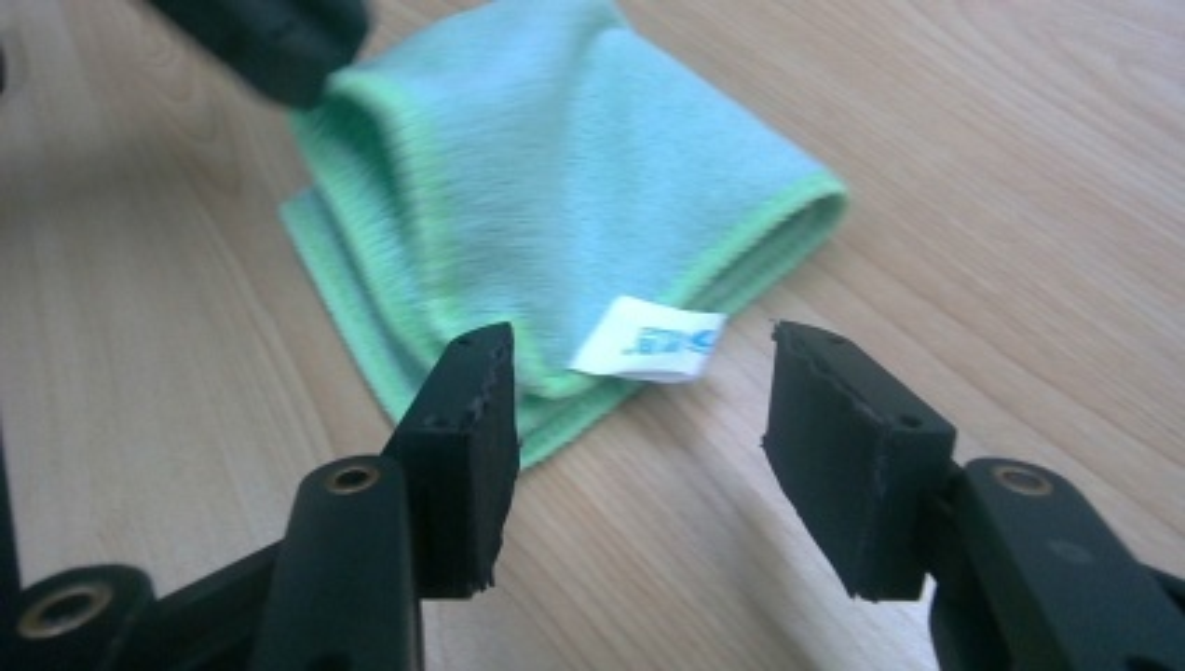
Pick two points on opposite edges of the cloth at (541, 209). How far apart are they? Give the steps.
Physical size ≈ 13.5 cm
Edges: (337, 322), (736, 103)
Apparent size = sqrt((736 - 337)^2 + (322 - 103)^2) = 455 px
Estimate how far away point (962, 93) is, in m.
0.184
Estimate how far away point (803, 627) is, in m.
0.124
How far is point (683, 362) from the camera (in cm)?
13.9
